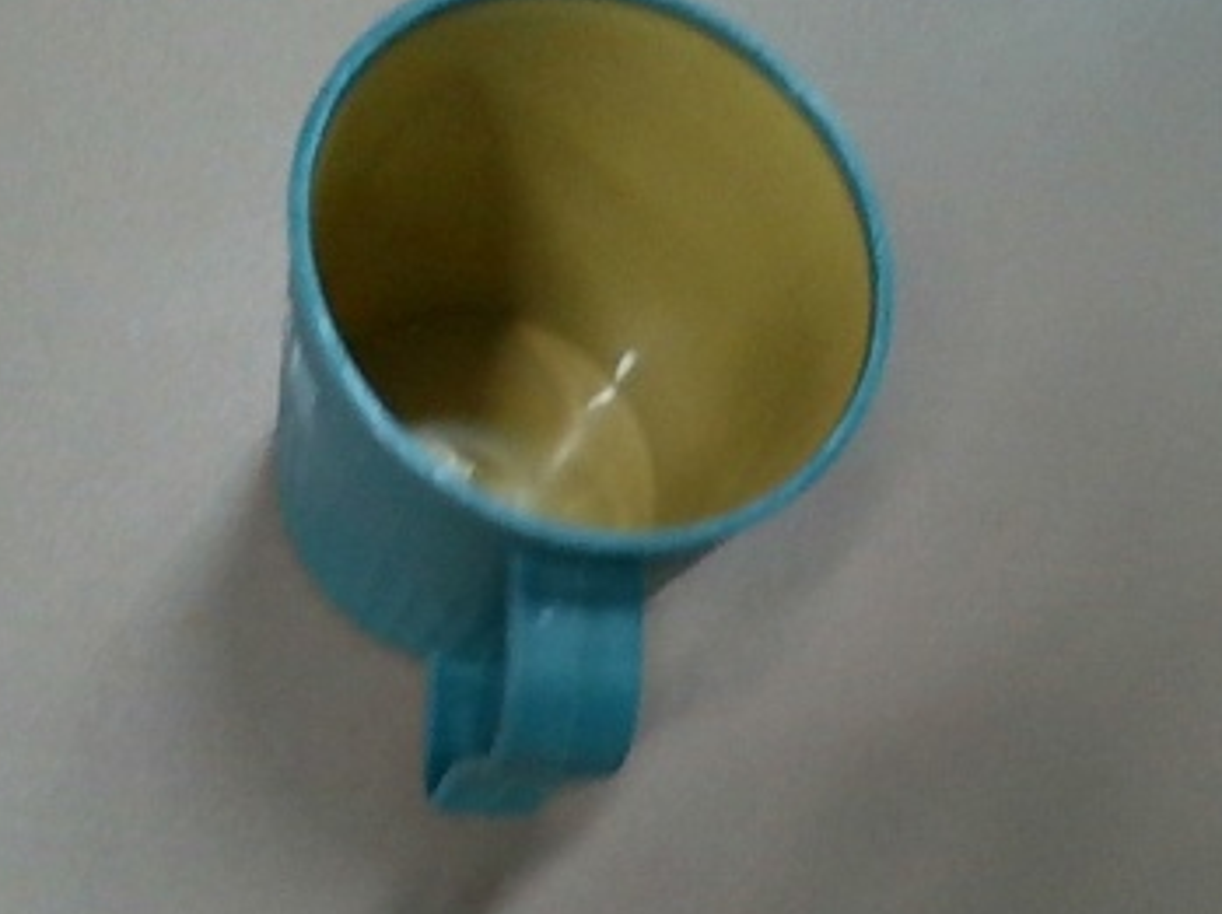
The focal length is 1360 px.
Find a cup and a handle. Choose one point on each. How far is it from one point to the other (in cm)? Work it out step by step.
Cup: pixel (589, 253), depth ≈ 24.7 cm
Handle: pixel (533, 716), depth ≈ 17.2 cm
Difference in the image plane ≈ 8.0 cm
Depth difference = 24.7 - 17.2 = 7.5 cm
Straight-line distance = sqrt(difference in the image plane^2 + depth difference^2) = sqrt(8.0^2 + 7.5^2) = 11.0 cm
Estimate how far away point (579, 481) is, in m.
0.267
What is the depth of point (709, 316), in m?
0.237
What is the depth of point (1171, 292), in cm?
32.6
